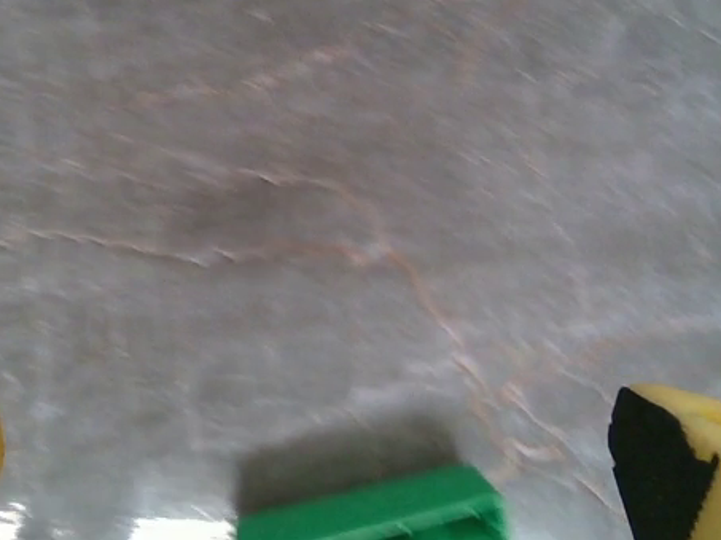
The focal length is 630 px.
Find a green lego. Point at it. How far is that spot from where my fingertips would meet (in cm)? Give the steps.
Where the fingertips would meet: pixel (299, 419), depth: about 9.4 cm
Green lego: pixel (438, 520), depth: about 14.6 cm
Ahead = object depth - fingertip depth = 14.6 - 9.4 = 5.2 cm
Right of the fingertips: about 3.3 cm
Down from the fingertips: about 4.3 cm
Total distance = sqrt(ahead^2 + right^2 + down^2) = sqrt(5.2^2 + 3.3^2 + 4.3^2) = 7.5 cm
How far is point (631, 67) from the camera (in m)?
0.173
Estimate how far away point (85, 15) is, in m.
0.160
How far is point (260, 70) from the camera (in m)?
0.164
